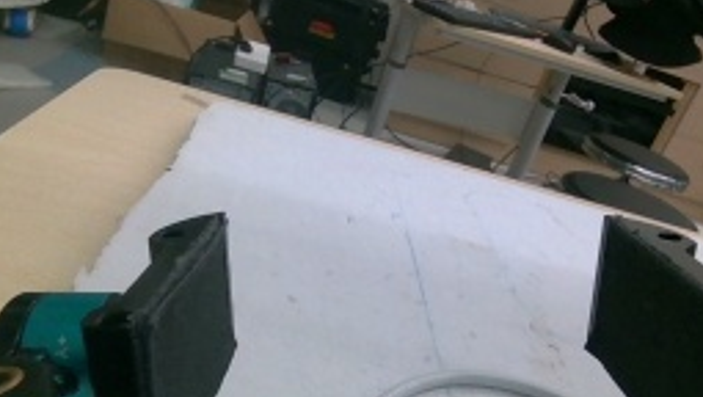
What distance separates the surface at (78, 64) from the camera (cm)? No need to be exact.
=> 238
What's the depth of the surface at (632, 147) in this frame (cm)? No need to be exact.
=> 193
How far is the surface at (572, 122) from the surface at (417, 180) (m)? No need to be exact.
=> 2.50
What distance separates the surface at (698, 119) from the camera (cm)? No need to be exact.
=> 286
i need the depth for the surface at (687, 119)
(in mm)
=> 2863
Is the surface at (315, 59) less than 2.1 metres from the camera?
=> no
